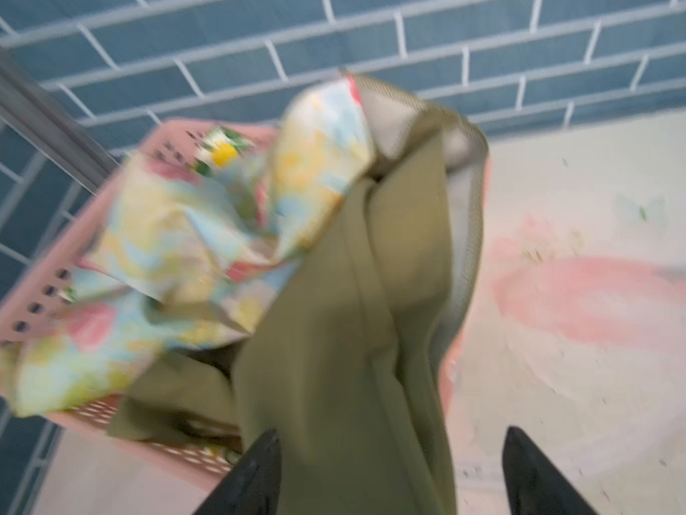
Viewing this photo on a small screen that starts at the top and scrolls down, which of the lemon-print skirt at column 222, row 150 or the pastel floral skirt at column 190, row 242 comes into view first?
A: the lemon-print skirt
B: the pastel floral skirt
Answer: A
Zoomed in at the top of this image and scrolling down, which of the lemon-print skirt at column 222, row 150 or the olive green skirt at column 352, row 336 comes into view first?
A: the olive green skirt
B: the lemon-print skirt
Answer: B
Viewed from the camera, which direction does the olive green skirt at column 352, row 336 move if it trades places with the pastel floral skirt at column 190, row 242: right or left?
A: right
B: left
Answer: B
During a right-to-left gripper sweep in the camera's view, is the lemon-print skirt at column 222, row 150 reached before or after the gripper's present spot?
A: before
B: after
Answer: B
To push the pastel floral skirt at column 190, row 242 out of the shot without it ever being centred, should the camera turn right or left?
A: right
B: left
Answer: A
